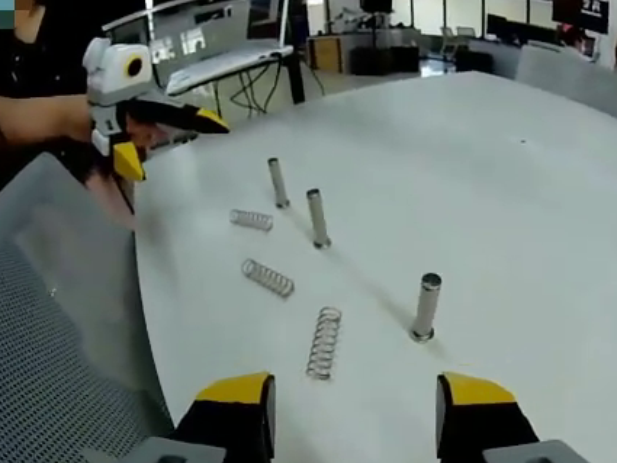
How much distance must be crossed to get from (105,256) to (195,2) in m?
5.426

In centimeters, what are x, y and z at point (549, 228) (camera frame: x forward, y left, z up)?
(25.6, -25.6, 0.6)

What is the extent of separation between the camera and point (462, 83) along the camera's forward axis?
2.728 feet

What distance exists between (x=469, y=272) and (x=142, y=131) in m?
0.402

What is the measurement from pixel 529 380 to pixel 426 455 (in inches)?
3.42

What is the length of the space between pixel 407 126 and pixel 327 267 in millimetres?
376

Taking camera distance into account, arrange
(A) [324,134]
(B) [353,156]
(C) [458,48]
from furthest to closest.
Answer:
(C) [458,48], (A) [324,134], (B) [353,156]

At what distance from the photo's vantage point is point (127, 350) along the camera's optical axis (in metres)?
0.236

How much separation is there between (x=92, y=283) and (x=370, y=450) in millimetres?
290

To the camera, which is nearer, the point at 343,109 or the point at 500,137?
the point at 500,137

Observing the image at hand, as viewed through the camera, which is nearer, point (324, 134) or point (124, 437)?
point (124, 437)

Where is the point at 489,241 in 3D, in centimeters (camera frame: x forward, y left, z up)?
(25.9, -17.3, -0.8)

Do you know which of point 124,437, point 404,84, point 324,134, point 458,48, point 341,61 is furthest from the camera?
point 341,61

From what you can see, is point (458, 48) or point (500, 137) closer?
point (500, 137)

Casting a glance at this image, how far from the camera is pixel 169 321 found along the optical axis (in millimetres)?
246

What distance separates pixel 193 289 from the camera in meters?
0.273

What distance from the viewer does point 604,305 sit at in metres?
0.167

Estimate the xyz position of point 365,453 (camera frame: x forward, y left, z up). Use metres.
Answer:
(0.141, -0.029, -0.127)

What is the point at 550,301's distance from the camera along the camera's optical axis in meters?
0.190

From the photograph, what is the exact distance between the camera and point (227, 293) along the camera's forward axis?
0.861ft

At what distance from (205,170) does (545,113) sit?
805 mm

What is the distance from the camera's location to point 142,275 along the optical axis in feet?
0.996

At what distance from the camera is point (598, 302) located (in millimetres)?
172
